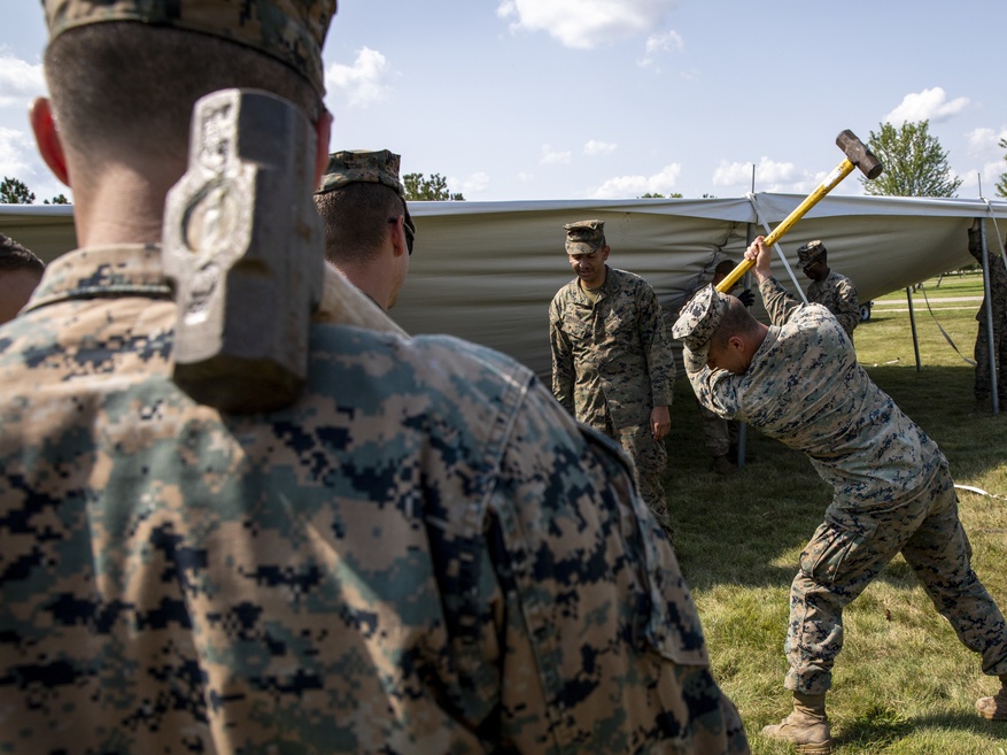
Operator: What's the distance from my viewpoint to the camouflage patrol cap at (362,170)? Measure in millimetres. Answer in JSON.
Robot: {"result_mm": 3444}
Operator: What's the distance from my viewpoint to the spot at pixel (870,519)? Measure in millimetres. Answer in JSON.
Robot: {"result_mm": 4369}
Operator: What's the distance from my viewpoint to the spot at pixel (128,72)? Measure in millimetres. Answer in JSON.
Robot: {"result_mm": 2097}
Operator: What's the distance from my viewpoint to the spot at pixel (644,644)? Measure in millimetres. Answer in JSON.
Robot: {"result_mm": 2211}
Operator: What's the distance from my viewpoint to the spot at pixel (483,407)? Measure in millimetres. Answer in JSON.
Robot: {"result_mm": 2129}
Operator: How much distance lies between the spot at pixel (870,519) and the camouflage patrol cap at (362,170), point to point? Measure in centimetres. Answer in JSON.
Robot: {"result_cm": 238.1}
